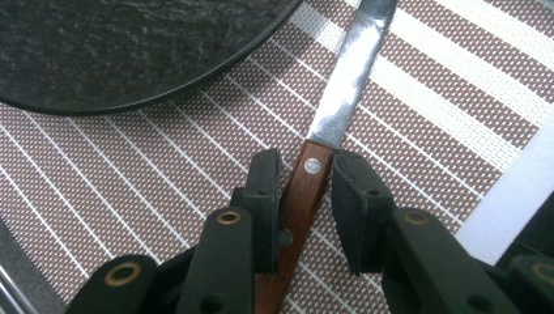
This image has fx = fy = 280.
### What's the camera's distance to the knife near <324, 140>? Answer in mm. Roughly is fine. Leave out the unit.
99

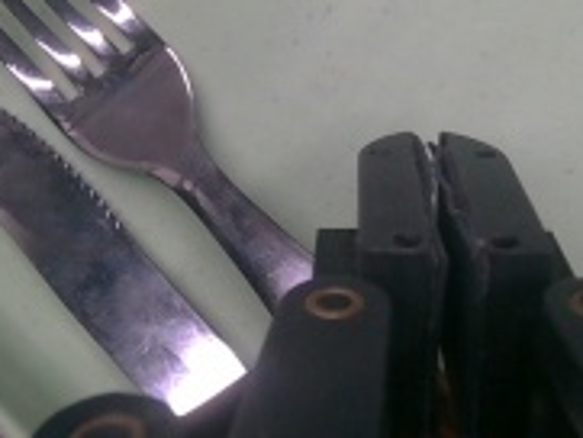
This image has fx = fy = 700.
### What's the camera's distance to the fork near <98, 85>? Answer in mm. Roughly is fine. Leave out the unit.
131

